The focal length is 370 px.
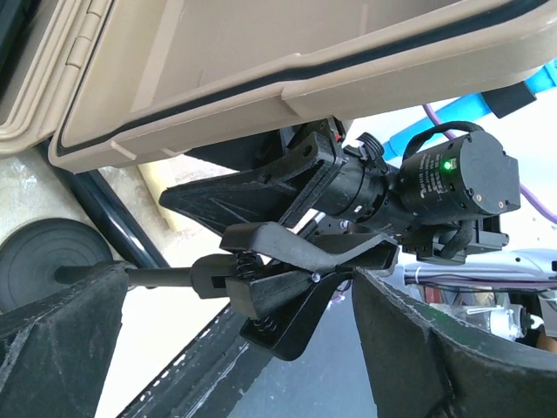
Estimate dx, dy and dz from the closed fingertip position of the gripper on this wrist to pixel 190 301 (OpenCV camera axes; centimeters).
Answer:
(-9.6, 9.1, 31.7)

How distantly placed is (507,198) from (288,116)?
0.673 feet

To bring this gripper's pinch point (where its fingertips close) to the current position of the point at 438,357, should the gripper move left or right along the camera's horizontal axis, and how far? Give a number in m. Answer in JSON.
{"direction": "right", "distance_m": 0.049}

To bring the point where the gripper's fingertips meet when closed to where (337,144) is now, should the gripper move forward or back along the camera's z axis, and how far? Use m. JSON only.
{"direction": "forward", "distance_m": 0.090}

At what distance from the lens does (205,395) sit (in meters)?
0.460

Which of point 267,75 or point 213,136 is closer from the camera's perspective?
point 267,75

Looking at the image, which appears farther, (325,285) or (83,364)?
(325,285)

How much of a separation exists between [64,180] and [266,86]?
0.311 metres

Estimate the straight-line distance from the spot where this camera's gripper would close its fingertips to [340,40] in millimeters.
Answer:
102

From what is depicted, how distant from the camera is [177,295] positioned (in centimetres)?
45.2

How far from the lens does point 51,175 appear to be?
357mm

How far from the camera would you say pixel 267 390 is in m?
0.539

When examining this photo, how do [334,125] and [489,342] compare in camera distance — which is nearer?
[489,342]

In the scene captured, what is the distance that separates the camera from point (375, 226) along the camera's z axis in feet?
1.025

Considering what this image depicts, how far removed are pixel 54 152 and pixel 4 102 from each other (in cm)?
6.6

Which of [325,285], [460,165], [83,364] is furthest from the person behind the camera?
[460,165]

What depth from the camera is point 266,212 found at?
0.261 m

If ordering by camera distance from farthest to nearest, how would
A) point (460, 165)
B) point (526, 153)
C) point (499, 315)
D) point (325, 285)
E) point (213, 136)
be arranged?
point (499, 315) > point (526, 153) > point (460, 165) > point (325, 285) > point (213, 136)

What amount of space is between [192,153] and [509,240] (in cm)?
29.4

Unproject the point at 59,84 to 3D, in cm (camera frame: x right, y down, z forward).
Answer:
(-12.5, -7.1, 20.6)

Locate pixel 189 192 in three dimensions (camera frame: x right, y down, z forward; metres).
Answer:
(-0.061, -0.012, 0.254)

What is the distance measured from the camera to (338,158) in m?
0.225

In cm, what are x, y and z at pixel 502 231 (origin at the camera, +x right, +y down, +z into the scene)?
(20.1, 2.0, 34.5)

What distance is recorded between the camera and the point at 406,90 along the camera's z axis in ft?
0.302

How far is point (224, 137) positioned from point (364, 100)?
0.186ft

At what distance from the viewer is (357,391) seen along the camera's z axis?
0.716 metres

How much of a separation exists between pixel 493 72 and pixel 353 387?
730mm
